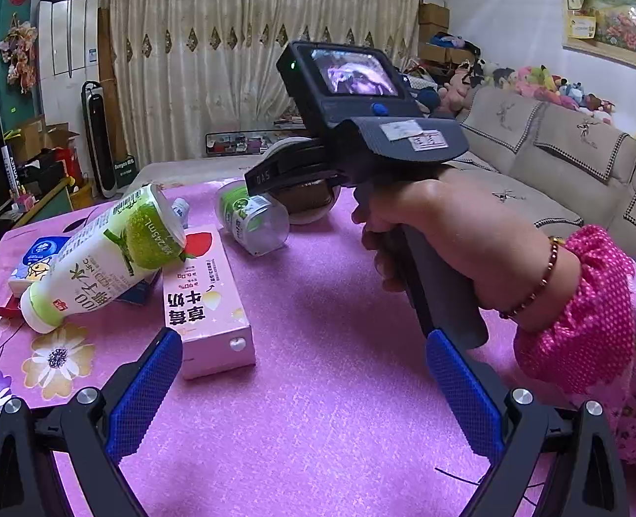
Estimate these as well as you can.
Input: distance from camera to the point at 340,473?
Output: About 13 cm from the camera.
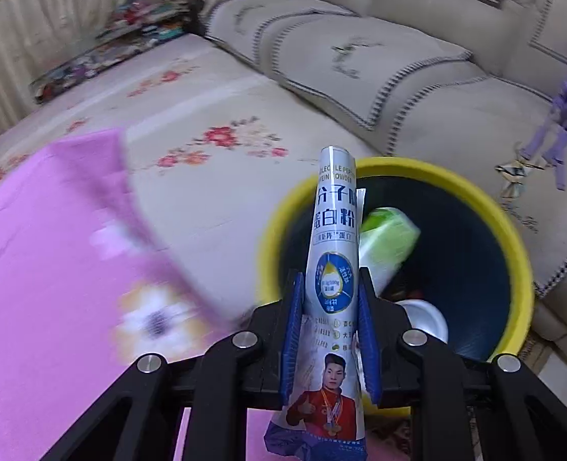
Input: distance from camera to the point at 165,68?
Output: About 151 cm from the camera.
